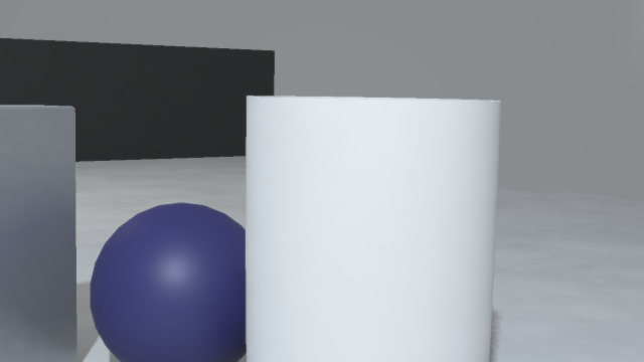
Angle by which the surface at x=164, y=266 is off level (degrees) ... 63
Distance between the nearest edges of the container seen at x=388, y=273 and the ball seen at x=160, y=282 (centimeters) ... 0.5
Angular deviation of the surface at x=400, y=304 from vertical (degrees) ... 1
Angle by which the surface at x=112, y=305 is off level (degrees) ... 90
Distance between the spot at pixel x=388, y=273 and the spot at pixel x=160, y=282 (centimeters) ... 8.9
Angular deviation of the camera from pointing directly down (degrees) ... 84
